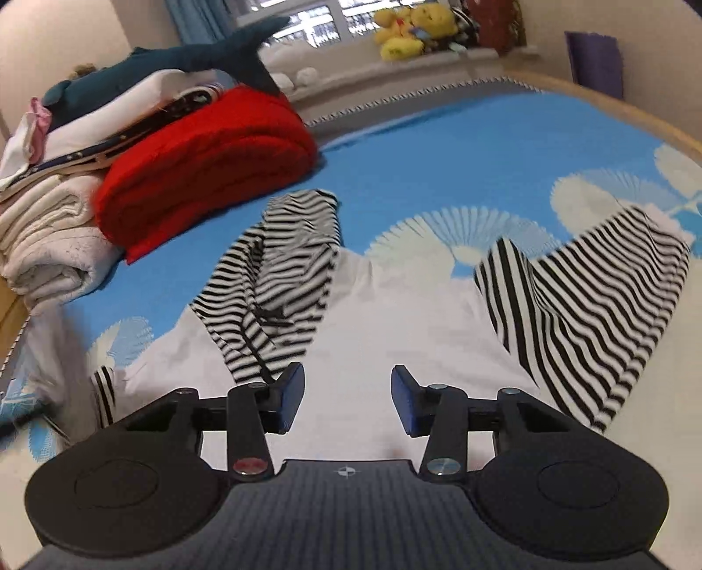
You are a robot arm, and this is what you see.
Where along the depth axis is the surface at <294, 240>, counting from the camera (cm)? 49.1 cm
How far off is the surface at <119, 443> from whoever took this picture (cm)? 5.4 cm
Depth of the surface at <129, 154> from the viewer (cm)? 60.9 cm
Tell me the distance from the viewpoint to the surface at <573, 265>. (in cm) 31.1 cm
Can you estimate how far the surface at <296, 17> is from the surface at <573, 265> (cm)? 202.0 cm
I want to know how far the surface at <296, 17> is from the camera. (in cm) 139.9 cm
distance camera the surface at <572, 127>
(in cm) 55.1 cm
